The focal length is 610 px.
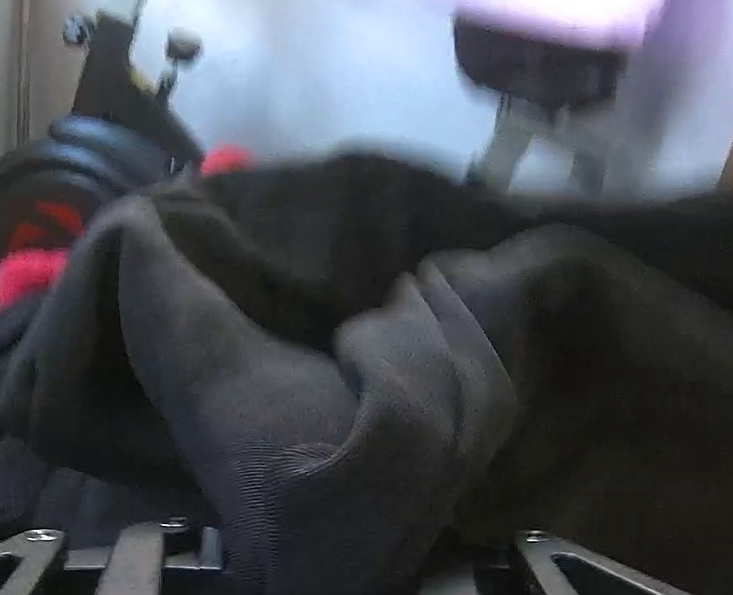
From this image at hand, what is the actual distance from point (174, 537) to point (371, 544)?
0.033m

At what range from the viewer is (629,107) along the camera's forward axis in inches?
30.70

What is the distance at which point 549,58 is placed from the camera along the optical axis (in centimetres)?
71.4

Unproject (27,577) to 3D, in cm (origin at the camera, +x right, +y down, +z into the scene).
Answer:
(-4.7, 3.9, 7.0)

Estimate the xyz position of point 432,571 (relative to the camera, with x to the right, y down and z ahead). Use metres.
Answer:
(0.010, 0.040, 0.082)

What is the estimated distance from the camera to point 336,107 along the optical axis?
102.0cm

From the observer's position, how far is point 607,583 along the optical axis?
0.080 metres

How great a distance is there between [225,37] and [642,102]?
28.32 inches

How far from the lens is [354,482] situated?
9.1 cm

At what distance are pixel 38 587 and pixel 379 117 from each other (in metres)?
0.991

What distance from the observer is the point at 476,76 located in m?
0.768

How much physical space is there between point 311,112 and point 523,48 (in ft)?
1.441

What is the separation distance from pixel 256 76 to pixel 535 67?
1.747ft

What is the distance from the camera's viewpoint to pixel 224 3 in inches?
39.14

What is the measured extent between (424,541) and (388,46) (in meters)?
0.947

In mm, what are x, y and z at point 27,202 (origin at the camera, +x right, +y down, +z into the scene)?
(-472, -144, 759)

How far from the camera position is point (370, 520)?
9.0 centimetres

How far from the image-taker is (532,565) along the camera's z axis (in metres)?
0.083
